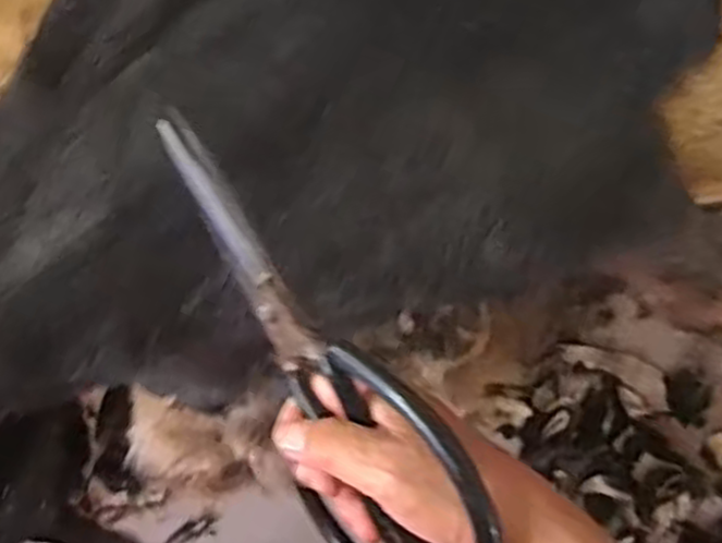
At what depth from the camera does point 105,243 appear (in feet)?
1.411

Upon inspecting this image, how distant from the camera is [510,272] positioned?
497mm

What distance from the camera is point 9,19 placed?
0.469 m

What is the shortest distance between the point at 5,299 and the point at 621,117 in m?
0.373

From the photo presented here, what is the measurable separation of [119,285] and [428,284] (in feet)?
0.589

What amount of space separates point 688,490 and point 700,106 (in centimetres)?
95.6

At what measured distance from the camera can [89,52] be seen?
0.462 m

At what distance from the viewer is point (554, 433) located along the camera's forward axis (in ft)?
4.510

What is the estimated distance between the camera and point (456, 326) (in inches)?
49.06

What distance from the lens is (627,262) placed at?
1435mm

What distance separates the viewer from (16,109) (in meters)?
0.448

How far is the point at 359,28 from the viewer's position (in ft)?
1.665

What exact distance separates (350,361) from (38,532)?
0.992 metres

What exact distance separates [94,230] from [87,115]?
0.074 metres

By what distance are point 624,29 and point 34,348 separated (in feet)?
1.343

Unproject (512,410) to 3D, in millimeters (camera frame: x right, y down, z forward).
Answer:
(225, 212, 1360)

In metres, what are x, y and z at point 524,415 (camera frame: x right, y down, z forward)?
(0.243, 0.219, 1.359)

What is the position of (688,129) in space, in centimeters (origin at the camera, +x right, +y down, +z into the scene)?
(20.1, -9.3, 54.7)
